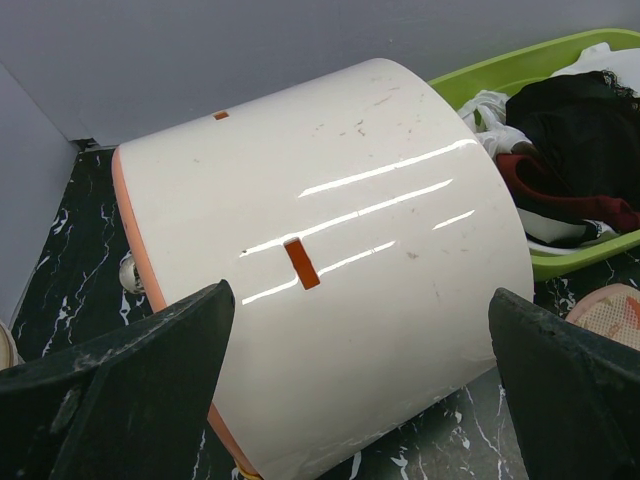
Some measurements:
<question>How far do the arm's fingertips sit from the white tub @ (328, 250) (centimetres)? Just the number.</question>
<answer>4.4</answer>
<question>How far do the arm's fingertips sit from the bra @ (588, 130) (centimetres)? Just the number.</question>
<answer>37.9</answer>
